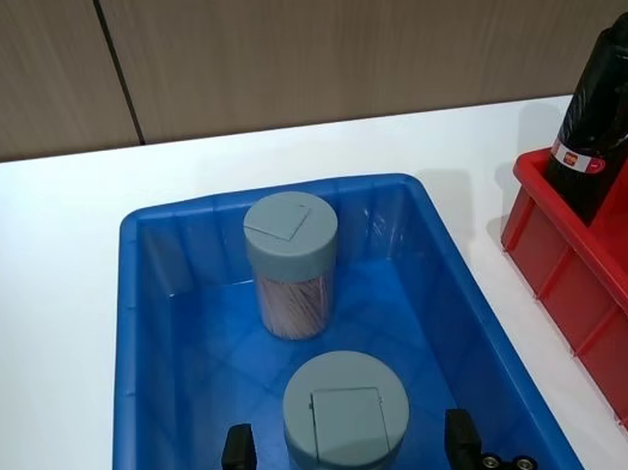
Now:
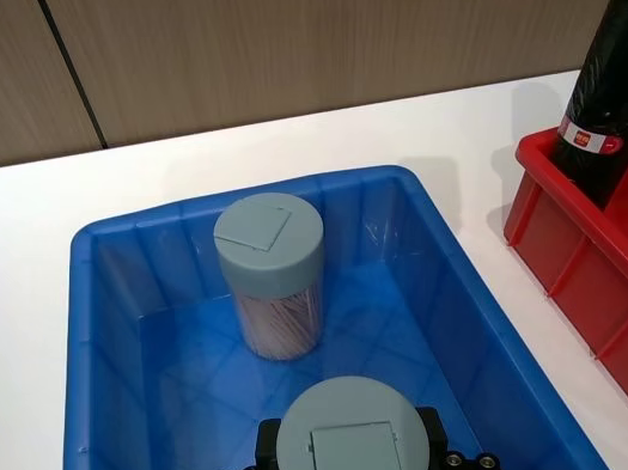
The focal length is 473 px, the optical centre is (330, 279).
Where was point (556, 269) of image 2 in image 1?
[544, 274]
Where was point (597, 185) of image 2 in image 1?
[583, 201]
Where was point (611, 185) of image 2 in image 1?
[597, 202]
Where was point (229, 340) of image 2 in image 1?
[248, 319]
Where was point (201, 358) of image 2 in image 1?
[223, 333]
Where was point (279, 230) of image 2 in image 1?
[299, 223]
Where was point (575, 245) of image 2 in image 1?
[561, 253]
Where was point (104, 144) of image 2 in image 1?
[142, 140]
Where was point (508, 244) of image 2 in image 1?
[505, 250]
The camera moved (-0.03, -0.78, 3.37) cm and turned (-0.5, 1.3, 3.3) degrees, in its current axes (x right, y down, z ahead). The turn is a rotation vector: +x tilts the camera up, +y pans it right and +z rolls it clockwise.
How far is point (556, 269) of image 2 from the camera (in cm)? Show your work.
Match in image 1: (544, 274)
Lens distortion: small
With the camera's turn undone = (544, 274) rotated by (0.5, -1.3, -3.3) degrees = (531, 258)
Shift in x = 531 - 556 = -25 px
Pixels from centre = 531 - 330 = 201 px
Depth = (focal length · move right - pixels from centre · move ahead) / shift = (473 · (-0.03) - 201 · 3.37) / (-25) = (-14.19 - 677.37) / (-25) = -691.56 / (-25) = 27.7 cm
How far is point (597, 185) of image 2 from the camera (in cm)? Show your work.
Match in image 1: (583, 201)
Lens distortion: small
With the camera's turn undone = (583, 201) rotated by (0.5, -1.3, -3.3) degrees = (565, 184)
Shift in x = 565 - 597 = -32 px
Pixels from centre = 565 - 330 = 235 px
Depth = (focal length · move right - pixels from centre · move ahead) / shift = (473 · (-0.03) - 235 · 3.37) / (-32) = (-14.19 - 791.95) / (-32) = -806.14 / (-32) = 25.2 cm
